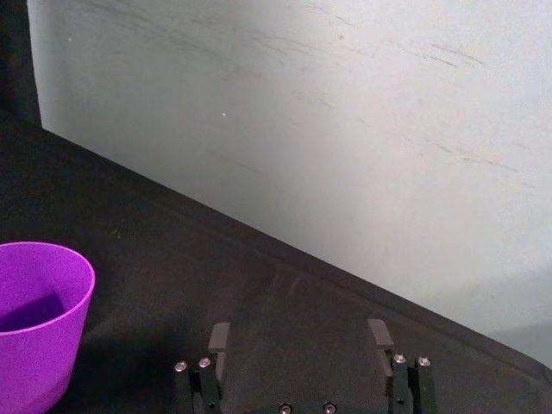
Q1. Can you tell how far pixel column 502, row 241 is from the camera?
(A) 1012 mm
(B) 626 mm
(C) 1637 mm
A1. B

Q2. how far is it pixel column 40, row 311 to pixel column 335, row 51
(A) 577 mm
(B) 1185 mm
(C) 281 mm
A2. A

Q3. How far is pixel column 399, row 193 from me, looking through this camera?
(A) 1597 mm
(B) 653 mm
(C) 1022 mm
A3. B

